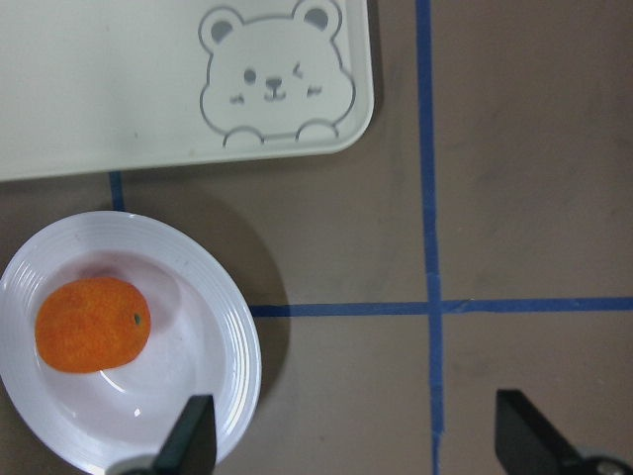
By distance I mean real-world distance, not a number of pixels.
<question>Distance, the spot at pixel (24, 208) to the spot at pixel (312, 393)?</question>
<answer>28.5 cm</answer>
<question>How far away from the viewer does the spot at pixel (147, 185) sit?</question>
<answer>36.4 cm</answer>
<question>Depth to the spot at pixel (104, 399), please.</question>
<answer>39.1 cm</answer>
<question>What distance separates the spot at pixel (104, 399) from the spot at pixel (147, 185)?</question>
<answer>18.7 cm</answer>
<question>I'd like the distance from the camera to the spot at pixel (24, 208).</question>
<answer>38.4 cm</answer>
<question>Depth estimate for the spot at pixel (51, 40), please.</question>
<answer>35.3 cm</answer>
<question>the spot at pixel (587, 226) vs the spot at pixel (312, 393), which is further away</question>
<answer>the spot at pixel (312, 393)</answer>
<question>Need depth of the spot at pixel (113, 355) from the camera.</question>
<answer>32.6 cm</answer>
